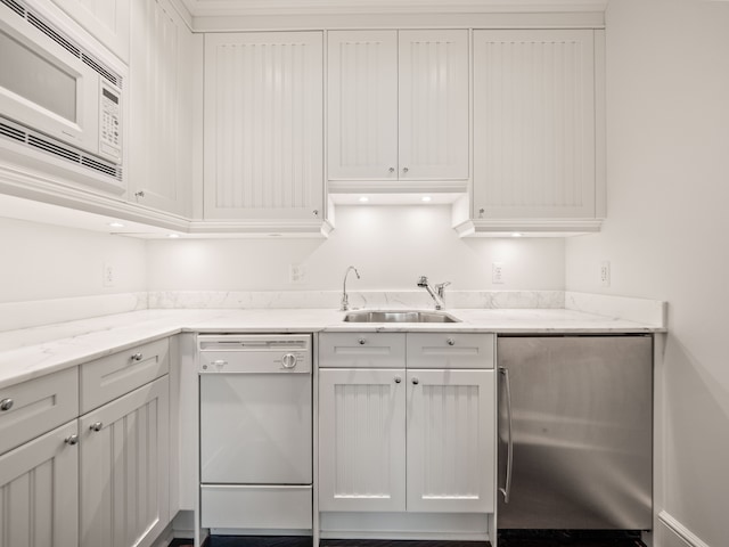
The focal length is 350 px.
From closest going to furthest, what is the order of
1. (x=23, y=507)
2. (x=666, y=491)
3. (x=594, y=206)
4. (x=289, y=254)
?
(x=23, y=507), (x=666, y=491), (x=594, y=206), (x=289, y=254)

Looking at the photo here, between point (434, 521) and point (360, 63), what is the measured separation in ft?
7.64

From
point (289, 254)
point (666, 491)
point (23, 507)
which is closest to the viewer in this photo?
point (23, 507)

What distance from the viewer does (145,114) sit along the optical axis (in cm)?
156

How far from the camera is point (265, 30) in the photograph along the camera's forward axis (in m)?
1.90

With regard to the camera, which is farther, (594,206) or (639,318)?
(594,206)

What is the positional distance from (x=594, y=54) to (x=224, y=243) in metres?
2.38

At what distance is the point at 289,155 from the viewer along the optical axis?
6.27ft

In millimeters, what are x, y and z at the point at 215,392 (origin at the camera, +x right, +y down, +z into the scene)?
(-661, 529, 1558)

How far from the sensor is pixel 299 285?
7.42 feet

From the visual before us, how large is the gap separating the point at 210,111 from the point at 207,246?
0.81 metres

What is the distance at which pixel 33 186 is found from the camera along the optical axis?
1036mm

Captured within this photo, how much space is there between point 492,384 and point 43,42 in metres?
2.00

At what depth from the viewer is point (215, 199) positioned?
1.94 m

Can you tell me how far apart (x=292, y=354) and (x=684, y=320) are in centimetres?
163

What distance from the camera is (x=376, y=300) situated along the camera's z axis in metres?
2.24

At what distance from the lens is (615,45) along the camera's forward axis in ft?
5.92

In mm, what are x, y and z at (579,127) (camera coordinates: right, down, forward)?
(1161, -792, 1895)

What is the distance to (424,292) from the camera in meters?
2.25

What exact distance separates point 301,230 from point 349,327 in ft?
2.18

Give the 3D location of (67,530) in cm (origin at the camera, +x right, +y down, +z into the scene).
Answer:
(-86, 74, 101)

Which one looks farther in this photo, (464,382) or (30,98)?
(464,382)
